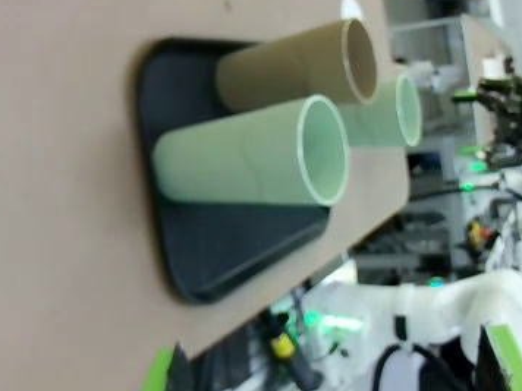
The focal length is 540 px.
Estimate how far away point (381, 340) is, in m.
0.969
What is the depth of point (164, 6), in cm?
50.7
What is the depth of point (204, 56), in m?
0.554
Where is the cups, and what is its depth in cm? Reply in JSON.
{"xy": [248, 169], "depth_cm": 41.1}
